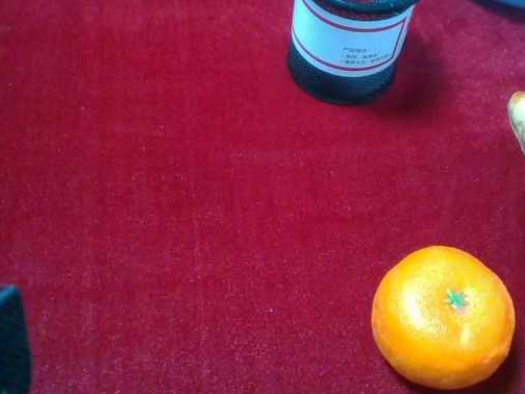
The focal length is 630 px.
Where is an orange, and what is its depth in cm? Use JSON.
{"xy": [444, 311], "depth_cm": 31.8}
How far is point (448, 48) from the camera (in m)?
0.484
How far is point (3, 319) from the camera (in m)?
0.106
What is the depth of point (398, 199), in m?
0.412
